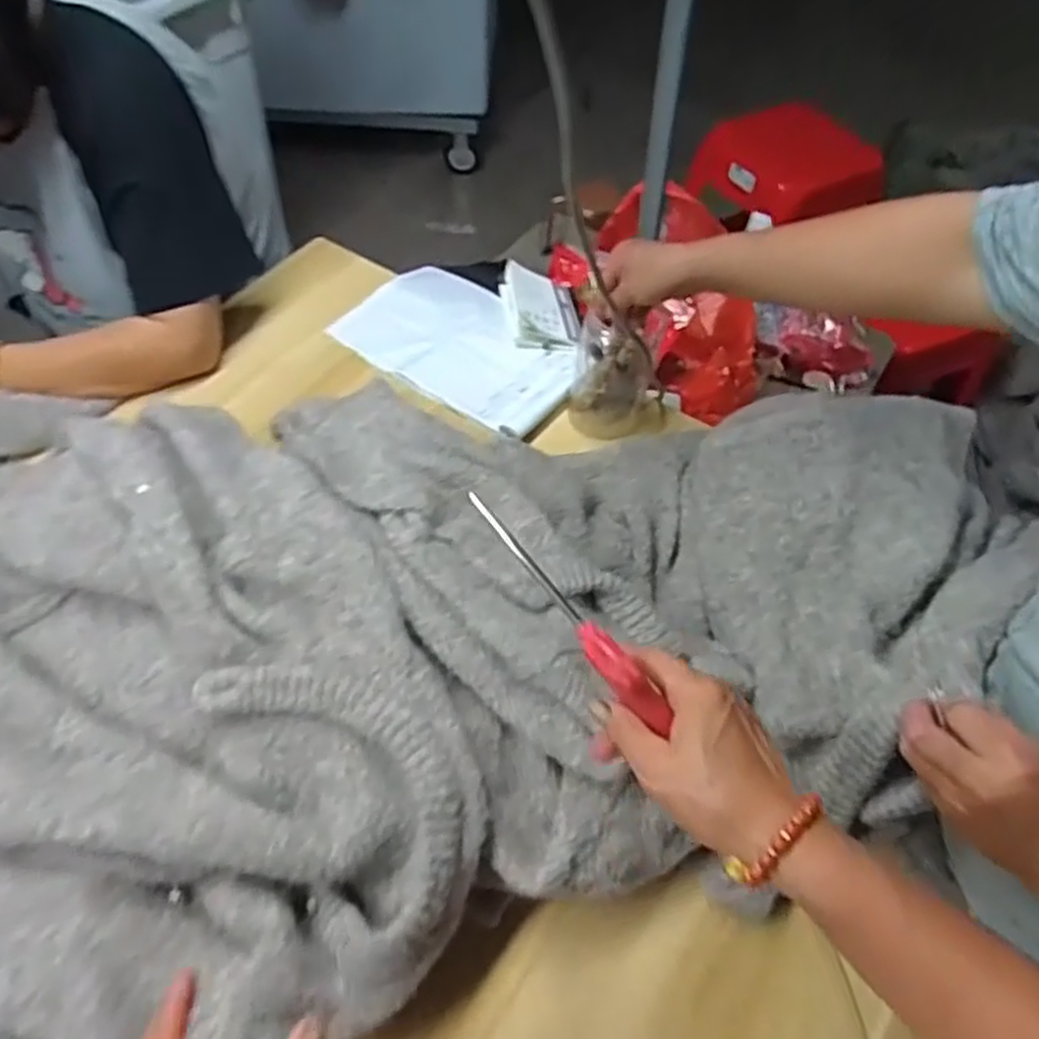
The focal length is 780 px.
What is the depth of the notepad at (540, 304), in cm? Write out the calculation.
Opposite edges: (521, 265), (521, 346)
Actual size ~ 10.5 cm
Size in pixels = 346 - 265 = 81 px
Depth = focal length * actual size / size in pixels = 780 * 10.5 / 81 = 101.1 cm
